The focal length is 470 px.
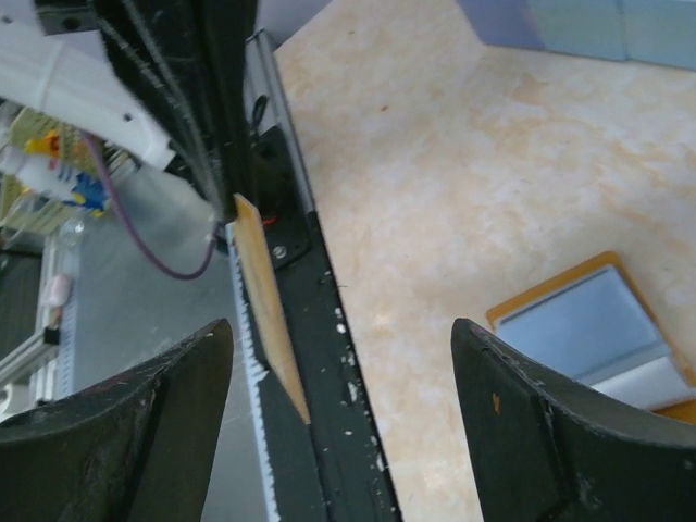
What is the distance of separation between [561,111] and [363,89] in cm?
23.4

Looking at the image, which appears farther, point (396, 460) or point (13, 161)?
point (13, 161)

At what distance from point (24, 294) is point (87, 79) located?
2.906 metres

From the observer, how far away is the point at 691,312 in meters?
0.298

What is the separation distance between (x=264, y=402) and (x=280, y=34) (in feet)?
1.806

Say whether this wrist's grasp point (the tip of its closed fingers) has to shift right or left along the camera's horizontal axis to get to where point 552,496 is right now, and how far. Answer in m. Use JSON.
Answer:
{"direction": "right", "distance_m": 0.035}

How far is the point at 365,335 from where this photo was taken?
0.437m

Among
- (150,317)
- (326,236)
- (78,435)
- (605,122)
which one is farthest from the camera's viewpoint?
(150,317)

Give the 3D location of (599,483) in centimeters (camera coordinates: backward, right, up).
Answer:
(-6.2, 3.4, -3.0)

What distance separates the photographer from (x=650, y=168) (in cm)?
34.1

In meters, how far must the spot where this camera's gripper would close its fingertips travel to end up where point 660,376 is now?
0.242

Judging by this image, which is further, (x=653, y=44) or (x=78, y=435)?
(x=653, y=44)

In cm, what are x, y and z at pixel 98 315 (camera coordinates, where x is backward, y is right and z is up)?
(-72.1, -38.2, -8.4)

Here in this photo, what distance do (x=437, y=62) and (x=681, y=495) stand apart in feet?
1.663

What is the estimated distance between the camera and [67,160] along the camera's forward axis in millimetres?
779

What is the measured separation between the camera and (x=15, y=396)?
810mm

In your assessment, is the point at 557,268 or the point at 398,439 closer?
the point at 557,268

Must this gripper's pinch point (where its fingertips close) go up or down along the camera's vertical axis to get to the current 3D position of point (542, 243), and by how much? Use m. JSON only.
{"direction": "up", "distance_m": 0.036}

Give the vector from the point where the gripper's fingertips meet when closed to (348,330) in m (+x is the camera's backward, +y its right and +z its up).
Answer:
(-0.305, 0.002, -0.045)

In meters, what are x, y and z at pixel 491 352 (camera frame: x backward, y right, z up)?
(-0.111, 0.034, -0.022)

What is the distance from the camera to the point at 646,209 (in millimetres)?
334

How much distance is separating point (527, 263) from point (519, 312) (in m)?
0.043

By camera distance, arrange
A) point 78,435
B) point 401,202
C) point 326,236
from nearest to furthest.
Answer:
point 78,435 < point 401,202 < point 326,236

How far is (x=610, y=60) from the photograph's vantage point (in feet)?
1.259

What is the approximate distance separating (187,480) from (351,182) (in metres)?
0.428

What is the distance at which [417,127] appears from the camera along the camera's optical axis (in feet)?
1.581

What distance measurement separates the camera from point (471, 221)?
41.2 cm
